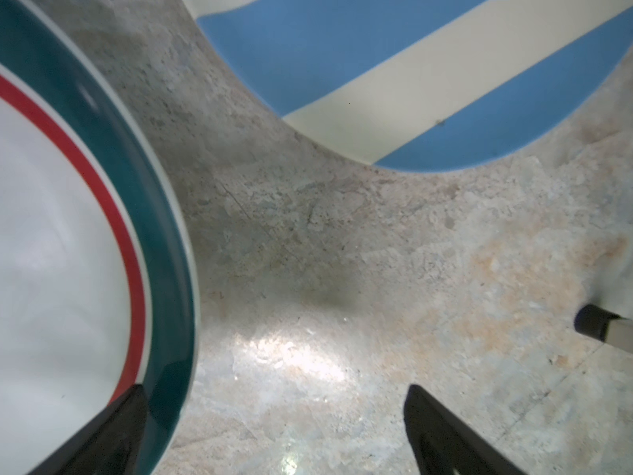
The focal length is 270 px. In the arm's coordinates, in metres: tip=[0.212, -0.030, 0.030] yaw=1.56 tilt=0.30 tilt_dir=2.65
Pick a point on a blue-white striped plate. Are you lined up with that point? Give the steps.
Blue-white striped plate: at (417, 84)
Where the gripper would land: (265, 352)
Error right in the picture ≈ 0.060 m
Error up in the picture ≈ 0.104 m
Picture right, in the arm's axes = (cos(yaw), sin(yaw)) = (cos(1.56), sin(1.56)) = (0.011, 1.000)
Picture up, in the arm's axes = (-sin(yaw), cos(yaw)) = (-1.000, 0.011)
Move = error right × picture right + error up × picture up = 0.060 × (0.011, 1.000) + 0.104 × (-1.000, 0.011) = (-0.103, 0.061) m
Target = tip + move = (0.212, -0.030) + (-0.103, 0.061) = (0.109, 0.031) m
Distance to move = √((-0.103)² + 0.061²) = 0.120 m
Lined up (within 0.02 m)? 0.120 ≥ 0.02, so no
